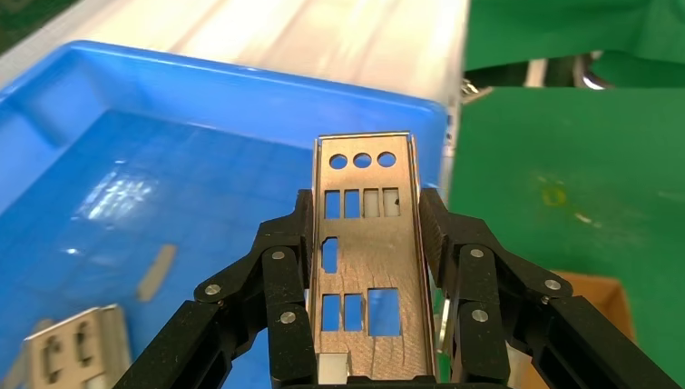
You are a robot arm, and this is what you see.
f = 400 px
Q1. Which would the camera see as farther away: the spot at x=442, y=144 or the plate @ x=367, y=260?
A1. I think the spot at x=442, y=144.

